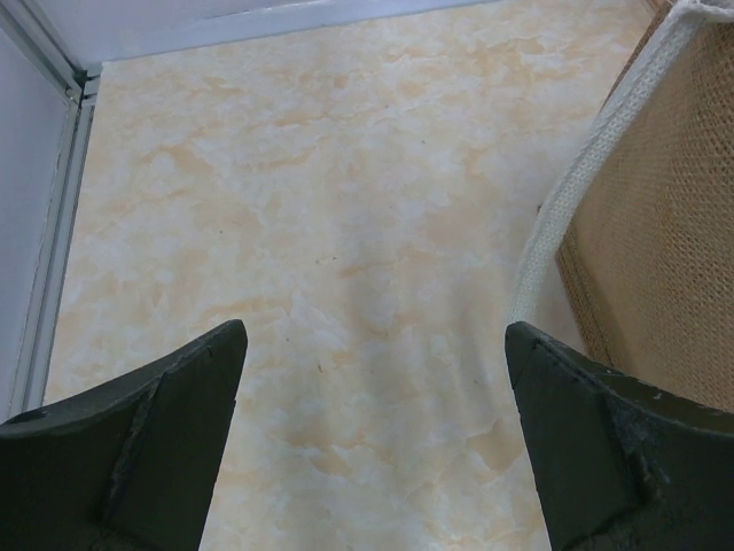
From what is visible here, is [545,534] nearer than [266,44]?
Yes

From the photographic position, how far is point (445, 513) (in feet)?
0.931

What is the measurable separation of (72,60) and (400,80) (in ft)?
1.267

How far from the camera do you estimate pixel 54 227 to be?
449 mm

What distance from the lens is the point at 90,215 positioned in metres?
0.406

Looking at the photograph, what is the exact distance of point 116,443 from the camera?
0.077 meters

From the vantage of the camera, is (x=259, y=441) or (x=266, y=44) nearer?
(x=259, y=441)

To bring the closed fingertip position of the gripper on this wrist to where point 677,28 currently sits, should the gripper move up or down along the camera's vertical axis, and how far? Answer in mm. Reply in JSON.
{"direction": "up", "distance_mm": 95}

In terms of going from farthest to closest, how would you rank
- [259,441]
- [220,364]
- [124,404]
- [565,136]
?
[565,136] → [259,441] → [220,364] → [124,404]

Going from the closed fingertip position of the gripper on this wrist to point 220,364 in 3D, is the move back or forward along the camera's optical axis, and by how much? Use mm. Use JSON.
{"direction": "back", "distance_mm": 22}

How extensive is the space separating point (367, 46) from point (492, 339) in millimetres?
344

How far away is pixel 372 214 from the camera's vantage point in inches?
15.21

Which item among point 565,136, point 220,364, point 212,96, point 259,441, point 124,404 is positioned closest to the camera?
point 124,404

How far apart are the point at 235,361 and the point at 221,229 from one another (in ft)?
0.898

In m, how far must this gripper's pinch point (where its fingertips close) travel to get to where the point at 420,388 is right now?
0.183

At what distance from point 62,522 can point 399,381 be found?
26.7 cm

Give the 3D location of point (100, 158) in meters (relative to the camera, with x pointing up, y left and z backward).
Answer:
(0.115, 0.267, -0.435)

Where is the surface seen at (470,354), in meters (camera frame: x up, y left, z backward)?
(-0.057, -0.072, -0.328)

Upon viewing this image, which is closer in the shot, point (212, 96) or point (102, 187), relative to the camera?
point (102, 187)

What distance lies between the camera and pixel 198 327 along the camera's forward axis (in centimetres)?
35.0

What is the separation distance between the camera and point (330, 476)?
0.975 ft

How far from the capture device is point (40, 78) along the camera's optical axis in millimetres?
493

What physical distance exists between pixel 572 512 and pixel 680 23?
0.474ft

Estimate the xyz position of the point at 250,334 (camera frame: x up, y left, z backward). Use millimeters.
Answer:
(-45, 94, -345)

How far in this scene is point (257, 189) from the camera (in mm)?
406

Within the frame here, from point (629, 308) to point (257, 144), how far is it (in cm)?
34.4

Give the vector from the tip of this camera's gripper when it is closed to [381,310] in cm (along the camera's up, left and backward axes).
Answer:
(-0.7, -0.6, -19.8)
